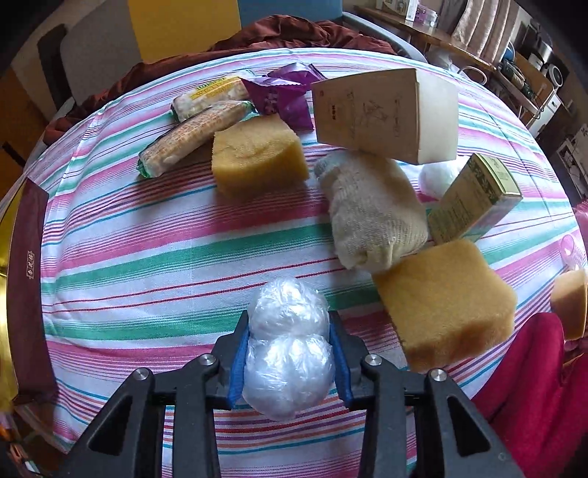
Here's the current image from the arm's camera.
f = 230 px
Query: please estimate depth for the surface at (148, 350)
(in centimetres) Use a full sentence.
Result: The camera depth at the surface at (148, 350) is 11.5 centimetres.
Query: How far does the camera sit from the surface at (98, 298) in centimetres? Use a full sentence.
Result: Seen from the camera, the surface at (98, 298) lies at a depth of 12.5 centimetres.
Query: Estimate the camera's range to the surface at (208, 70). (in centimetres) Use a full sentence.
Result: The image puts the surface at (208, 70) at a depth of 22.9 centimetres.
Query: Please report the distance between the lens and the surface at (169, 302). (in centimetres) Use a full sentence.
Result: The estimated depth of the surface at (169, 302) from the camera is 12.7 centimetres.
